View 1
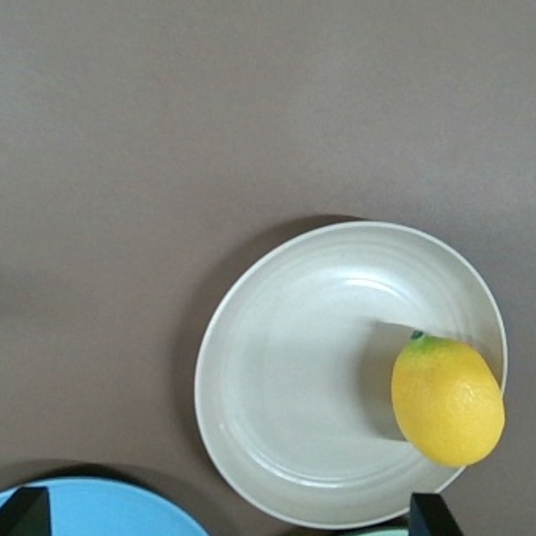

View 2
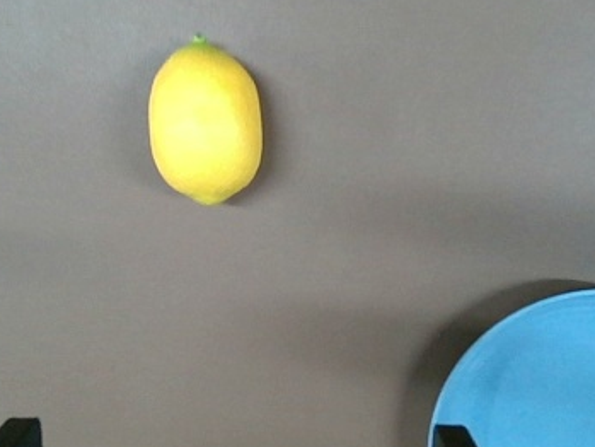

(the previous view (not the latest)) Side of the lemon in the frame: right.
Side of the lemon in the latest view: left.
